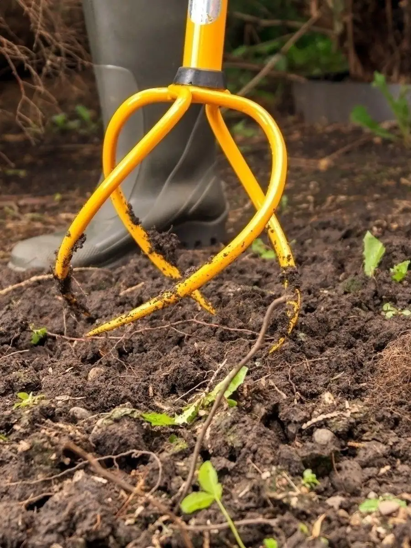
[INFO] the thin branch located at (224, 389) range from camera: 612 mm.
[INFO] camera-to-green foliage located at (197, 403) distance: 655 mm.
